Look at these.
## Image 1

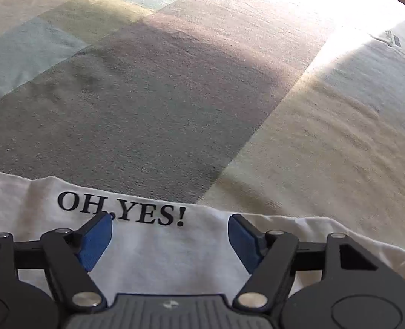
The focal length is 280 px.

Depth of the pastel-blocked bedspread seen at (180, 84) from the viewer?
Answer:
0.264 m
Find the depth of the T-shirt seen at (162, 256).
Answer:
0.165 m
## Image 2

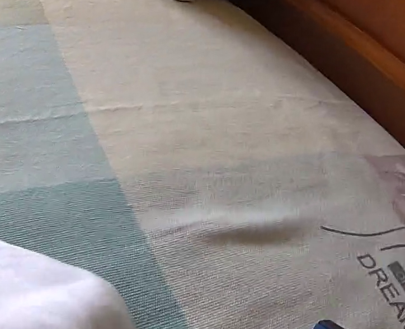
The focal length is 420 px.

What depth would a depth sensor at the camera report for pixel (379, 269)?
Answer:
0.250 m
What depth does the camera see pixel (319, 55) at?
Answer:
0.518 m
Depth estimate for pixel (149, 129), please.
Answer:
0.293 m
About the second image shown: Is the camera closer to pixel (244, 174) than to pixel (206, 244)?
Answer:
no
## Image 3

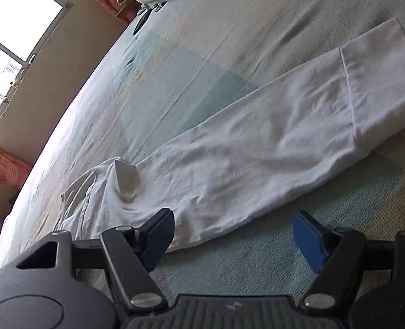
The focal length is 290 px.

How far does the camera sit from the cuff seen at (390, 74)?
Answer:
0.144 m
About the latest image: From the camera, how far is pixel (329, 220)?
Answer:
0.147 m
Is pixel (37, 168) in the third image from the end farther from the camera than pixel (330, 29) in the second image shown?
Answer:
no
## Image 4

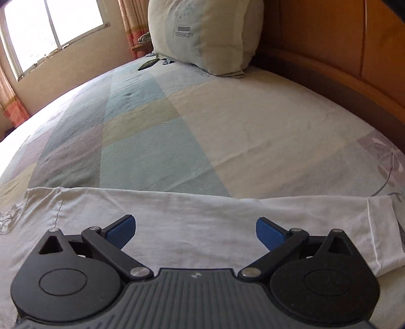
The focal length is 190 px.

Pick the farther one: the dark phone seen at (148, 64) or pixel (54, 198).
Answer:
the dark phone seen at (148, 64)
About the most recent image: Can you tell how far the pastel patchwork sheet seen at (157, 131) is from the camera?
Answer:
0.330 m
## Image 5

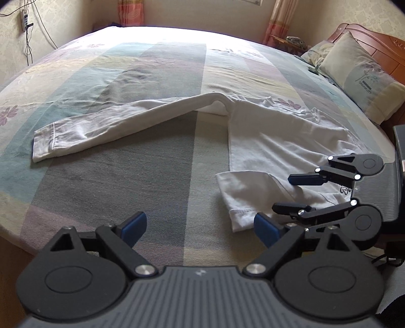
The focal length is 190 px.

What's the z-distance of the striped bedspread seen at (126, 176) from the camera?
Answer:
0.255 m
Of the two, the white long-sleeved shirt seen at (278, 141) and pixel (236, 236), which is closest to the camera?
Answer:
pixel (236, 236)
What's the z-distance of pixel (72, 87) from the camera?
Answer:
0.392 m
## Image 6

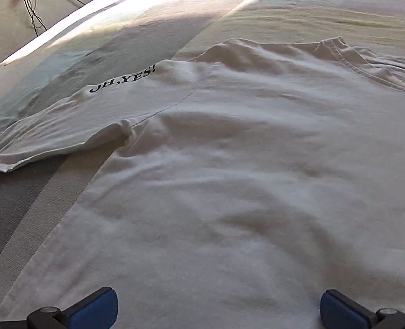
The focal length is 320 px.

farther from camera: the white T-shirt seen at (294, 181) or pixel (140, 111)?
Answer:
pixel (140, 111)
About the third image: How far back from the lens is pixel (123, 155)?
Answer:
0.423 m
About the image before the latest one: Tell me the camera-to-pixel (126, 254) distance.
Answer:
0.070 m
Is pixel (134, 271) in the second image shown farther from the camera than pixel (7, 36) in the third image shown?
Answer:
no
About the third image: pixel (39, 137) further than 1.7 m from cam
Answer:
yes
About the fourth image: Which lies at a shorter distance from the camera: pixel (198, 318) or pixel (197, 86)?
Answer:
pixel (198, 318)
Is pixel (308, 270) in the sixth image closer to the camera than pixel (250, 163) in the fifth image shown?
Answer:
yes
